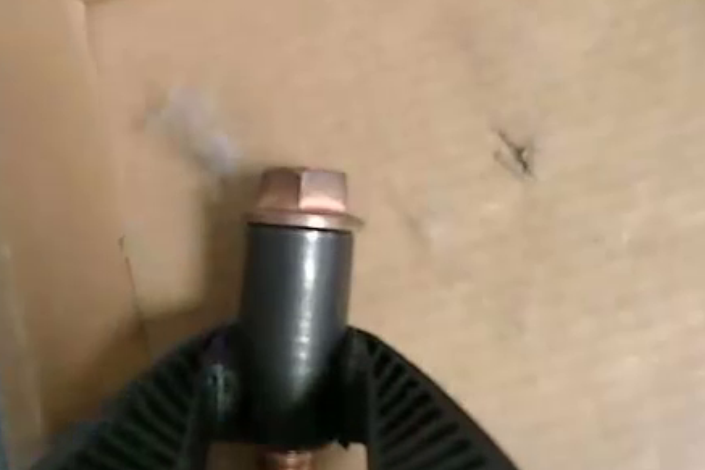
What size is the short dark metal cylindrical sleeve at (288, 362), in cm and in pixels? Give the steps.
Physical size ≈ 3.5 cm
Opposite edges: (281, 448), (301, 229)
Size in pixels = √((301 − 281)² + (448 − 229)²) = 220 px
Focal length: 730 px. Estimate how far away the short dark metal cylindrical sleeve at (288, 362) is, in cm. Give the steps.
Depth = focal length × physical size / size in pixels = 730 × 3.5 / 220 = 11.6 cm
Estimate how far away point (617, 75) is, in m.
0.146
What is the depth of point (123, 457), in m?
0.091
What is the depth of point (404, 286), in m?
0.144
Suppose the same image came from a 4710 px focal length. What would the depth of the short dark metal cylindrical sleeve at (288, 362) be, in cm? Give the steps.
Depth = focal length × physical size / size in pixels = 4710 × 3.5 / 220 = 74.9 cm
